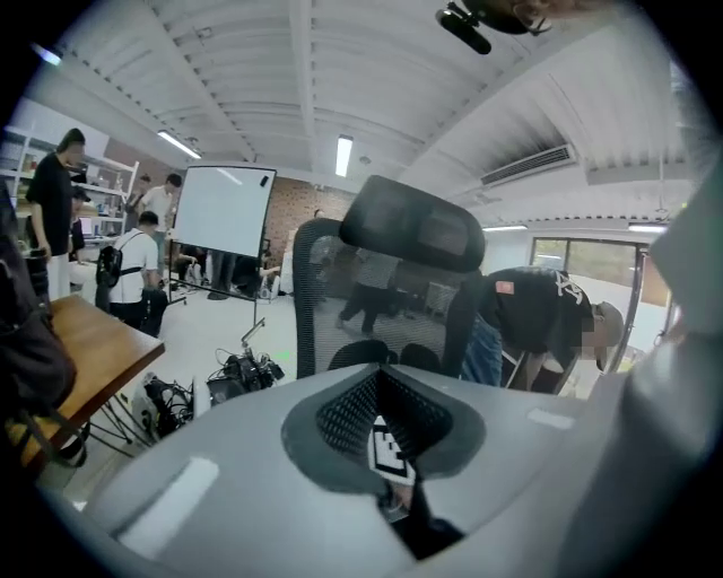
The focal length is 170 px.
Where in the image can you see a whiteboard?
(223, 209)

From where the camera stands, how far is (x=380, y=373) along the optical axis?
0.099 meters

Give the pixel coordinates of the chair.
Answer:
(377, 298)
